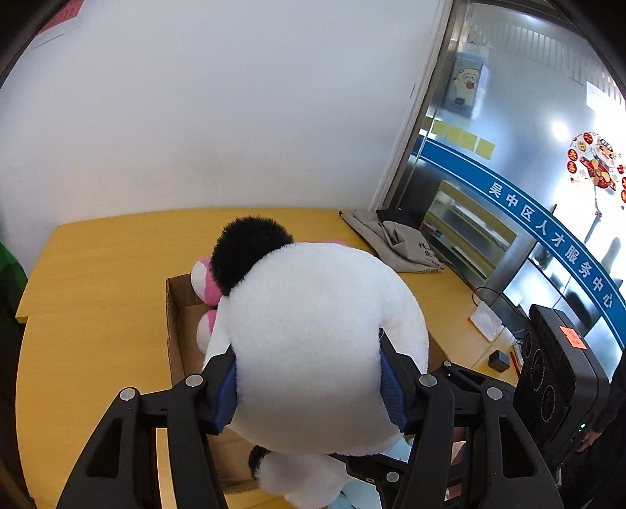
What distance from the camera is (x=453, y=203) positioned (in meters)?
0.87

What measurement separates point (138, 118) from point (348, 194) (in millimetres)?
858

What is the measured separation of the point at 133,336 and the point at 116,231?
1.261 ft

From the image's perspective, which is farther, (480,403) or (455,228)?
(455,228)

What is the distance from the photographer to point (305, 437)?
8.5cm

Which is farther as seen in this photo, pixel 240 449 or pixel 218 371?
pixel 240 449

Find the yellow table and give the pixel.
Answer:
(98, 352)

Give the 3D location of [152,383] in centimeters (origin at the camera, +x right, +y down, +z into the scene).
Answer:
(-25.0, 18.0, 29.1)

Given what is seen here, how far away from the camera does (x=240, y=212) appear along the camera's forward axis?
77.5 cm

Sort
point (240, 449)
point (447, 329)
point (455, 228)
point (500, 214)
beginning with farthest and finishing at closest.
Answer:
1. point (455, 228)
2. point (500, 214)
3. point (447, 329)
4. point (240, 449)

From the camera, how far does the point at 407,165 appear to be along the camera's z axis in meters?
0.98

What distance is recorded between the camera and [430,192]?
0.96m

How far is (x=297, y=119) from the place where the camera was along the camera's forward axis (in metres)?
0.68

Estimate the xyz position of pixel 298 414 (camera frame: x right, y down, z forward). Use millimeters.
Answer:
(-4, 58, 84)

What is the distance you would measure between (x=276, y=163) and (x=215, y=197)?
0.778ft

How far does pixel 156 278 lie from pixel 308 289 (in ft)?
1.61

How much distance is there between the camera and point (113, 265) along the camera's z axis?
0.44 meters

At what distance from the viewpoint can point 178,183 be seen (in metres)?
0.64

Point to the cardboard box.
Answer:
[176,313]
